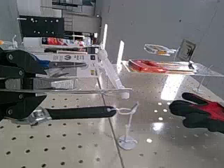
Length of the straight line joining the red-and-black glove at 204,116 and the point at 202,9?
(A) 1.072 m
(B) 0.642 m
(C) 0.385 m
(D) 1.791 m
(D)

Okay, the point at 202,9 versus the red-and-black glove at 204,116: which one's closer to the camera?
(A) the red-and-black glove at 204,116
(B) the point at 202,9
(A)

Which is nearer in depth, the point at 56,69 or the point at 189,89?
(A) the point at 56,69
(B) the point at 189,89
(A)

